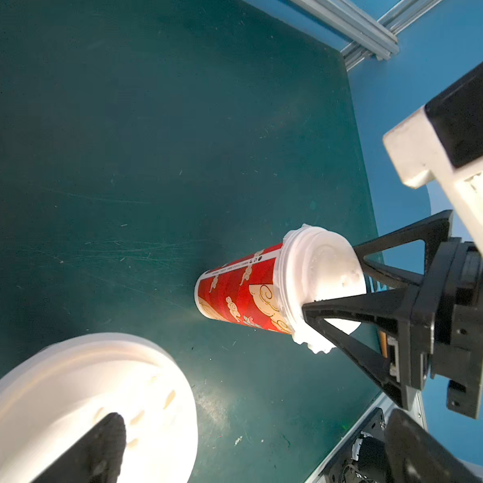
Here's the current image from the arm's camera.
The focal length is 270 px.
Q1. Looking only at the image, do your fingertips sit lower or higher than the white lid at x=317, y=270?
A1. lower

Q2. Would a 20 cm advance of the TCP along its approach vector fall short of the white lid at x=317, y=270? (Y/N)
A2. N

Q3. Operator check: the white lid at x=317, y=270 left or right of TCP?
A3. right

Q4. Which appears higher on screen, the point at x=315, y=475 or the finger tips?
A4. the finger tips

